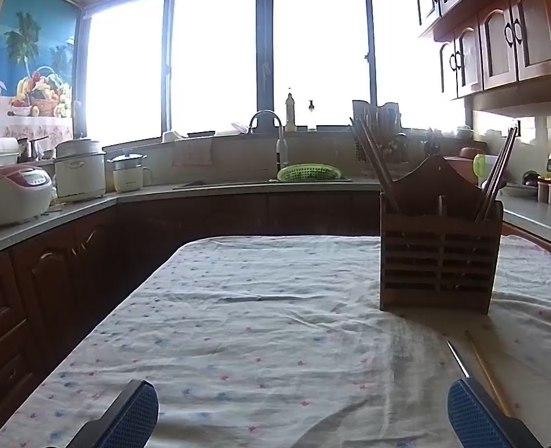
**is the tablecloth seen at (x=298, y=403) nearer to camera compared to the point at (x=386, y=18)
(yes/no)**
yes

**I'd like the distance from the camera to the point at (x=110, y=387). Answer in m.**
0.293

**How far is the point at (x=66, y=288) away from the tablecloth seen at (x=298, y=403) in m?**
1.108

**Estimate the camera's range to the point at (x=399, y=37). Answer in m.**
1.821

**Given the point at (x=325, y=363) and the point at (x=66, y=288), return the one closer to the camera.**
point at (x=325, y=363)

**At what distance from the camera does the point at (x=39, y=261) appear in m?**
0.958

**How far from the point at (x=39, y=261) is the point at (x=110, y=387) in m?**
0.894

